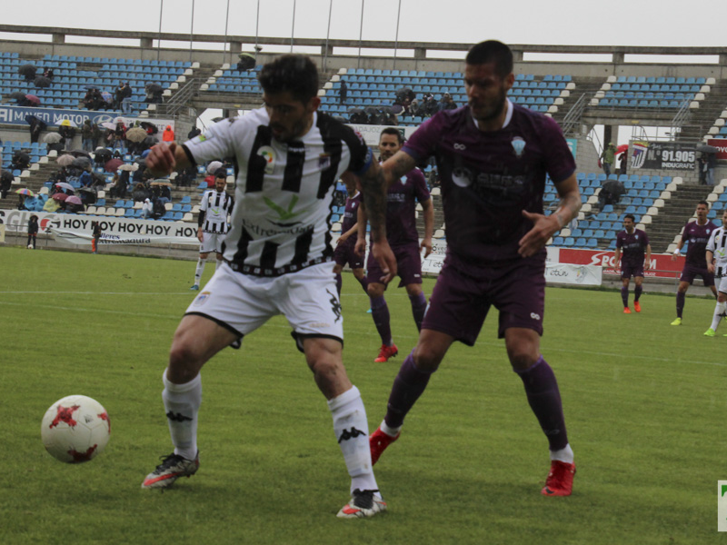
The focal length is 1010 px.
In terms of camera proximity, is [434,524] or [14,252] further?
[14,252]

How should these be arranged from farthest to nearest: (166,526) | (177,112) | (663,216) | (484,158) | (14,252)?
(177,112)
(663,216)
(14,252)
(484,158)
(166,526)

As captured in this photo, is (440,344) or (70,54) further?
(70,54)

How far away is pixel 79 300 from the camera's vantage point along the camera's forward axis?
1498cm

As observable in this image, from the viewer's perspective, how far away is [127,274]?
23.0m

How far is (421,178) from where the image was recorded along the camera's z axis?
1109 cm

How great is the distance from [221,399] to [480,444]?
2.04 m

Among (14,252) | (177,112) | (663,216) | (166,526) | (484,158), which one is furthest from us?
(177,112)

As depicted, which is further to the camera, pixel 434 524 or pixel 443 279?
pixel 443 279

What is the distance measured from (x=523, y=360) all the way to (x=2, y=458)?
2646 mm

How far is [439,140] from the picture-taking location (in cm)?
548

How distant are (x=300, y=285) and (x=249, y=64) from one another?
45502mm

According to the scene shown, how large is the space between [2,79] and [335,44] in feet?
55.2

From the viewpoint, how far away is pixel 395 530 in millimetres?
4197

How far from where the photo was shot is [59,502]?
14.0ft

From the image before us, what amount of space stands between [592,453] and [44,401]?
11.4ft

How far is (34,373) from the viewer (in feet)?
25.4

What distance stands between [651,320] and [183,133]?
3135cm

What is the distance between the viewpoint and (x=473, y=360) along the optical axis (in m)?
10.8

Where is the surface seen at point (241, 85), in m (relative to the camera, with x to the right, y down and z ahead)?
(-5.85, -8.94, 48.49)

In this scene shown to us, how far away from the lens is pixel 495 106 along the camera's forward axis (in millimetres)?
5216

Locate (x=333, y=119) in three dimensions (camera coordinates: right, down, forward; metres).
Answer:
(-0.15, -0.74, 4.89)

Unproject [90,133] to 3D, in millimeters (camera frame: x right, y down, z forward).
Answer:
(-12172, -6177, 45069)
